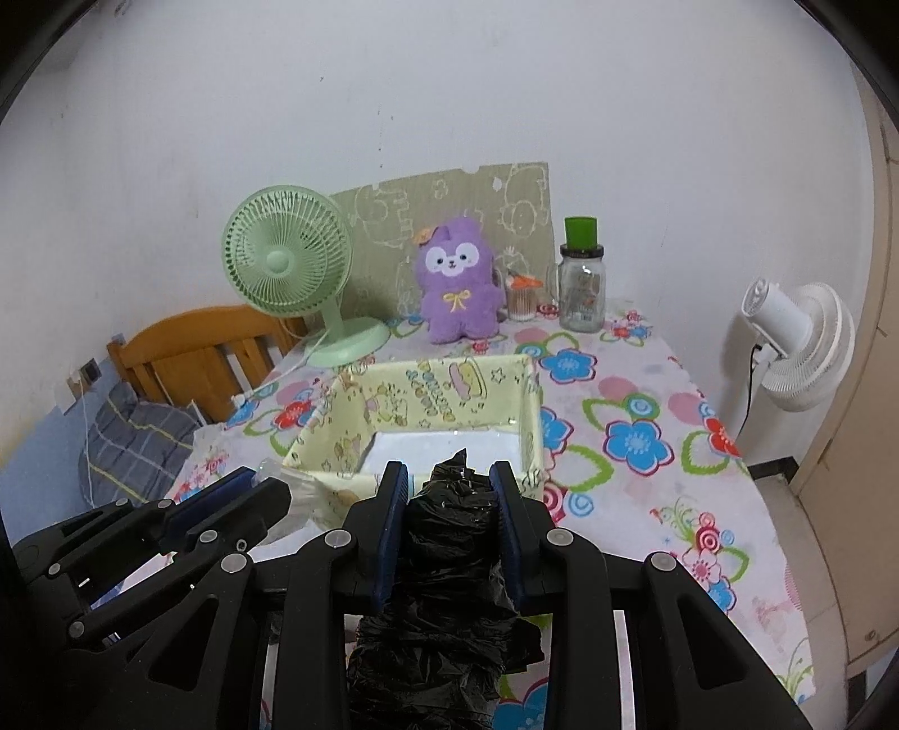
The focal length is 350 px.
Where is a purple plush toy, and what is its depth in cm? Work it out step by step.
Location: (454, 267)
Edge pixels: (419, 285), (492, 274)
Apparent span = sqrt((492 - 419)**2 + (285 - 274)**2) = 74 px
True span ~ 12.3 cm
Distance from the camera = focal length * true span / apparent span = 350 * 12.3 / 74 = 58.2 cm
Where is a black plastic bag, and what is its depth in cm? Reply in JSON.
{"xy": [428, 662], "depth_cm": 7.4}
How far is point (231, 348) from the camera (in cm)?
79.5
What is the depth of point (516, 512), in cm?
8.8
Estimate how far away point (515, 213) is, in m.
0.57
